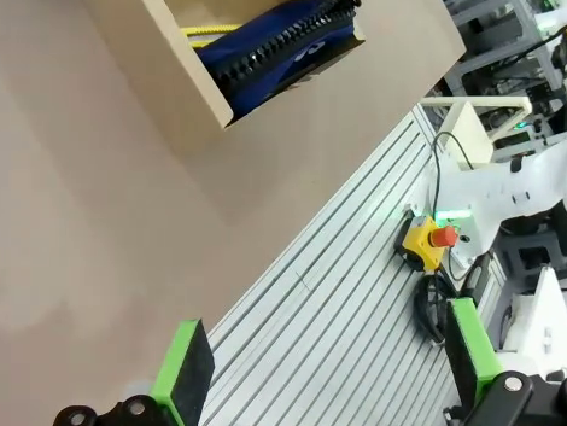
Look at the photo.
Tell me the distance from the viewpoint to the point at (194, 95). 12.9 in, roughly.
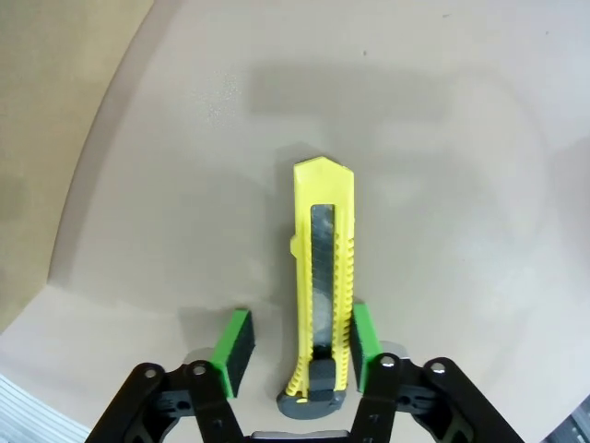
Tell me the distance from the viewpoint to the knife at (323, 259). 5.4 in, roughly.
